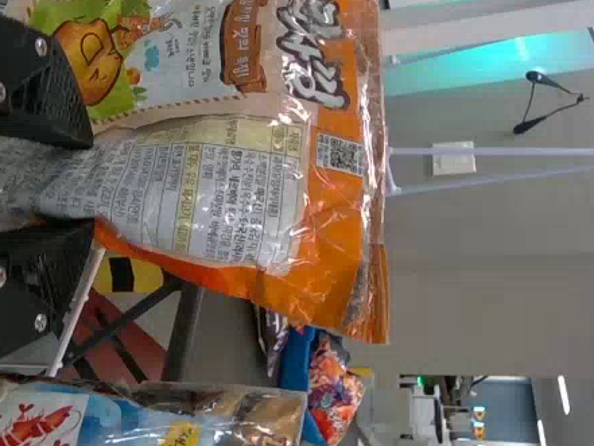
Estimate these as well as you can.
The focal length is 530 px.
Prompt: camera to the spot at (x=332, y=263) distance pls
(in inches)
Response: 6.2

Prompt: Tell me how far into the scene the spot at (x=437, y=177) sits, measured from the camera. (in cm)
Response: 150.1

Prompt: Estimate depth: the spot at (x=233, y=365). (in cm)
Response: 99.0

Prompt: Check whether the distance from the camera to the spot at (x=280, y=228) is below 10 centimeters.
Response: No

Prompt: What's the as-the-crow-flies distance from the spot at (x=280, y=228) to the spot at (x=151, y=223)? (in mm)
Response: 36

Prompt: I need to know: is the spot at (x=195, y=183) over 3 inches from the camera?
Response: Yes

